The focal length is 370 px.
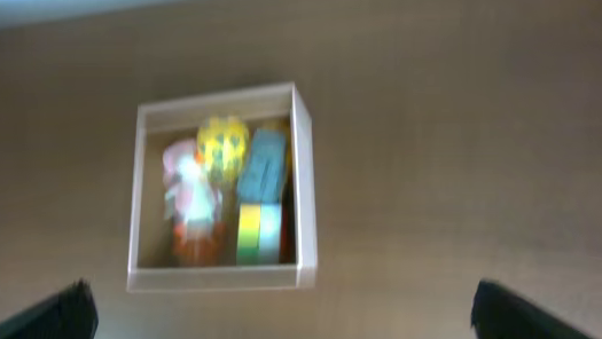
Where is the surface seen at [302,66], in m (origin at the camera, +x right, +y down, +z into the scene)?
(0.001, -0.150, 0.543)

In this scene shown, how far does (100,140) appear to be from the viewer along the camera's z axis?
570 mm

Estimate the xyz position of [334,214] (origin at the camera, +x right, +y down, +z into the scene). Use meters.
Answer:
(0.040, 0.056, 0.467)

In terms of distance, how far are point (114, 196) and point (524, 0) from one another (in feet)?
2.076

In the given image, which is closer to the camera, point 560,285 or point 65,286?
point 560,285

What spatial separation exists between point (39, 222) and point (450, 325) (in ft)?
1.913

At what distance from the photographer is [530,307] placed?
3.14 inches

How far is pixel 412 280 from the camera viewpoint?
16.88 inches

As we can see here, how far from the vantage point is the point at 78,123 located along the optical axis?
590mm

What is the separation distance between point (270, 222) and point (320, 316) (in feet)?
0.413

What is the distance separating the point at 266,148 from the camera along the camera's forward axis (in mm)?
438

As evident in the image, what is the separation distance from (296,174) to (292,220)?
0.074 m

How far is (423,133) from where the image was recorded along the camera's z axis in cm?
47.9

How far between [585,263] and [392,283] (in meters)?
0.195

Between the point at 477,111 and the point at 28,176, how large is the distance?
26.66 inches

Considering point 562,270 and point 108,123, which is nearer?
point 562,270

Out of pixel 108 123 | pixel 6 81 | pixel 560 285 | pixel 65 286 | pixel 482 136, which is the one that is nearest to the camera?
pixel 560 285

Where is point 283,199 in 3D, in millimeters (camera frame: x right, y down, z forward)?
(-21, 36, 446)

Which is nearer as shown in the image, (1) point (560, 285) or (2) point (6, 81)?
(1) point (560, 285)

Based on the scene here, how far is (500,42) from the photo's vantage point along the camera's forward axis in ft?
1.635

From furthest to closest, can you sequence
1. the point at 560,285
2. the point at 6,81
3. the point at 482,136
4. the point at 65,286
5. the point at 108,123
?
the point at 6,81
the point at 108,123
the point at 65,286
the point at 482,136
the point at 560,285

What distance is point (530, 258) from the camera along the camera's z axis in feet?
1.363

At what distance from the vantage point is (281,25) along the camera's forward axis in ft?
1.880
